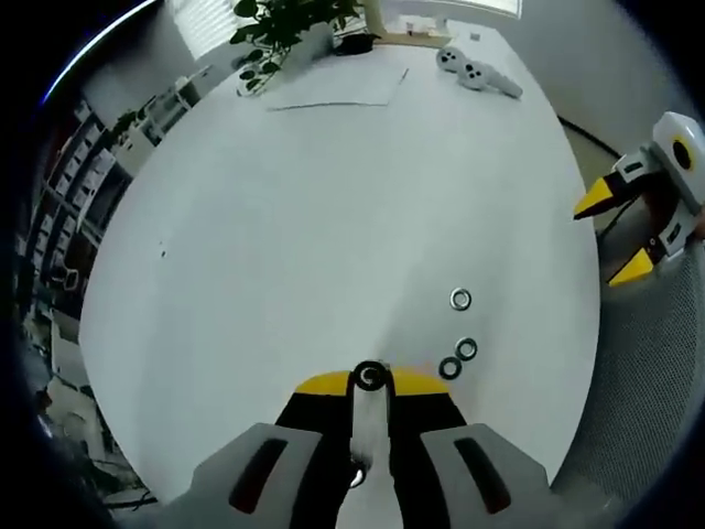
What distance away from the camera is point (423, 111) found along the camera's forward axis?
0.959ft

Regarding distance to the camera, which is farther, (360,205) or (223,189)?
(223,189)

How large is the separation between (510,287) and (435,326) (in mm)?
82

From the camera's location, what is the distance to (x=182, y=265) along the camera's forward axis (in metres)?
0.259

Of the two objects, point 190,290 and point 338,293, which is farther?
point 190,290

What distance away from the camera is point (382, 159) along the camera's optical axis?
0.262m

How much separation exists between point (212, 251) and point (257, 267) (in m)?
0.086

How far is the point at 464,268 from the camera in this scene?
19.9cm

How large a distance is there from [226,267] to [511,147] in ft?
1.332

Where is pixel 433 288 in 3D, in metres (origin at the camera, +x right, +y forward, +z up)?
(0.060, 0.198, -0.017)

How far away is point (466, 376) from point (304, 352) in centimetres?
14.2

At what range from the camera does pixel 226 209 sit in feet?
0.908

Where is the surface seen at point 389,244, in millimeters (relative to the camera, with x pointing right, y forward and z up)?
(23, 219, 23)

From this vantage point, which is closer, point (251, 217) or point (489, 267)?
point (489, 267)

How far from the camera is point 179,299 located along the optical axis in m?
0.239

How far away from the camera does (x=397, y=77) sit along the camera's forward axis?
1.154ft

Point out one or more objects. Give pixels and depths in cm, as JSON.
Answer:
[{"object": "washer", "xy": [369, 378], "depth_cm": 12.5}]

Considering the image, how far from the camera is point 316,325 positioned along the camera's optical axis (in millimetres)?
202
